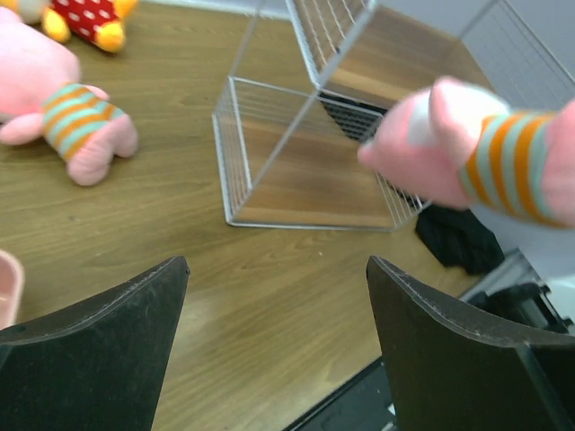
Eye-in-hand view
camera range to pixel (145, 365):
4.3 in
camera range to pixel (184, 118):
20.9 in
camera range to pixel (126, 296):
3.9 in
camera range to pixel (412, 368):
3.8 in
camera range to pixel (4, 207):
14.2 in
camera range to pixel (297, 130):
24.4 in
